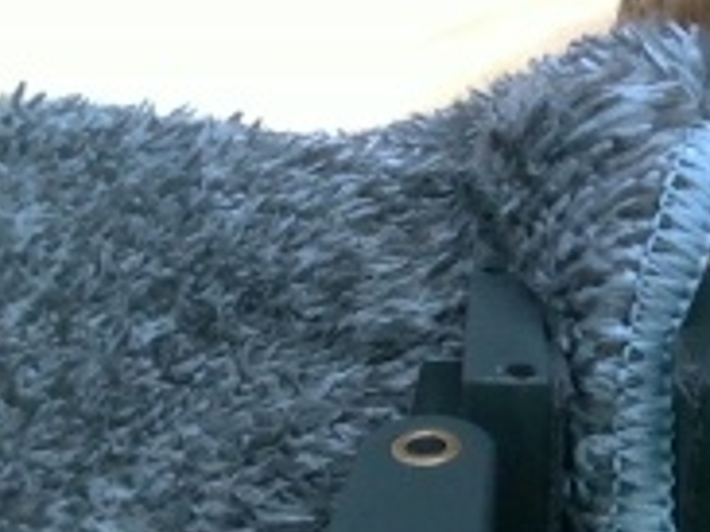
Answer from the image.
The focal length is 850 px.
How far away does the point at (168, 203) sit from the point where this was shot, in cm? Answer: 14.4
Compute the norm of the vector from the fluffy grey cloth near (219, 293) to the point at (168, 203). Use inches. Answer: 0.8
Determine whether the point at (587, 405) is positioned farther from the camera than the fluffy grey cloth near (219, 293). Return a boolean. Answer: False
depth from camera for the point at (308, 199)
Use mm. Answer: 137
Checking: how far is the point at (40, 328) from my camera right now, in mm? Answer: 137
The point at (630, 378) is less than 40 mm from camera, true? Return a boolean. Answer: False
